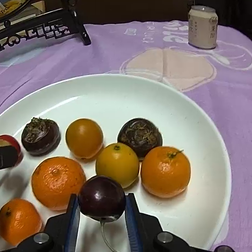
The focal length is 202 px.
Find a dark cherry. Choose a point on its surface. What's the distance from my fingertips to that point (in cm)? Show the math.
Where the fingertips would meet: pixel (105, 205), depth ≈ 12.9 cm
Dark cherry: pixel (102, 202), depth ≈ 10.7 cm
Forward = object depth - fingertip depth = 10.7 - 12.9 = -2.2 cm
Right of the fingertips ≈ -0.2 cm
Down from the fingertips ≈ -0.8 cm
Distance = √(forward² + right² + down²) = √((-2.2)² + (-0.2)² + (-0.8)²) = 2.3 cm
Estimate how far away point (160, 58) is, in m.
0.327
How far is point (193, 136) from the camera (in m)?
0.178
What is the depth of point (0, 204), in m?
0.176
